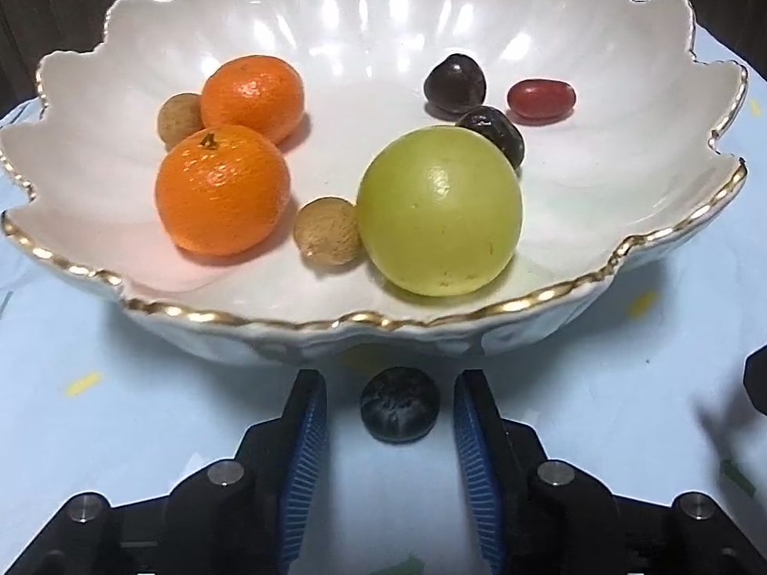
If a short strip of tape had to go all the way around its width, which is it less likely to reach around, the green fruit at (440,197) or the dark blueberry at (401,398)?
The green fruit.

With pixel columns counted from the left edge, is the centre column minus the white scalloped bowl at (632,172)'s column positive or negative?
Negative.

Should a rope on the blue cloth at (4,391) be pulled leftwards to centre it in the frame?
No.

